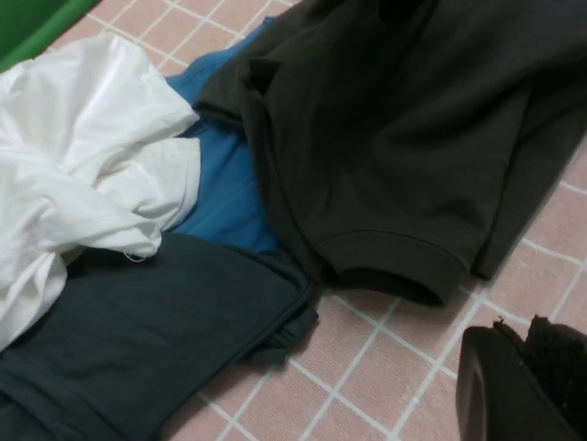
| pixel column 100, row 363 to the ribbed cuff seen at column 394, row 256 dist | 176 mm |
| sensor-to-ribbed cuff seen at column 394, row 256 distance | 311 mm |
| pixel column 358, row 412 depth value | 314 mm |
